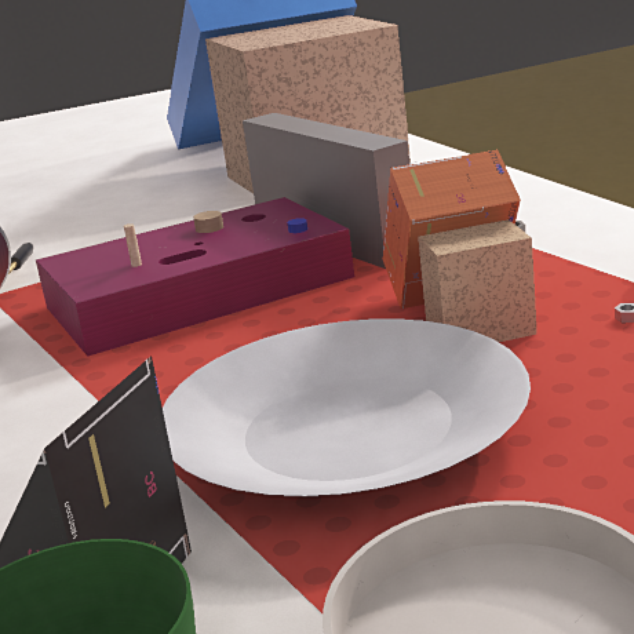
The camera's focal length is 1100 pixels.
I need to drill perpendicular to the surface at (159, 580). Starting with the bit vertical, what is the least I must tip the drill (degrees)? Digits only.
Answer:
85
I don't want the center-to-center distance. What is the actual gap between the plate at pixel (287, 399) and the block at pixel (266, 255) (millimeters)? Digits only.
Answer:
97
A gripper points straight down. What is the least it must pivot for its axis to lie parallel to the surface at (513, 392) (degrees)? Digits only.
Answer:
63
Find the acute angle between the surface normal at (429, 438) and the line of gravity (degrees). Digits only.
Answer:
0
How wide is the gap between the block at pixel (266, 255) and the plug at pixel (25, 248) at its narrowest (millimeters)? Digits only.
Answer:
82
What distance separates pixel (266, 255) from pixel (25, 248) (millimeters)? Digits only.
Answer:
244
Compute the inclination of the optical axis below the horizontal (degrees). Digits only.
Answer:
23
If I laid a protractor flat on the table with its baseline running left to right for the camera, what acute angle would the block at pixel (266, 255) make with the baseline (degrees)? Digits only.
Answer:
26
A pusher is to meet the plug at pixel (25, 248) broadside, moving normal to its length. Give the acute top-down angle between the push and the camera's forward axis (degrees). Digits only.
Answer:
88
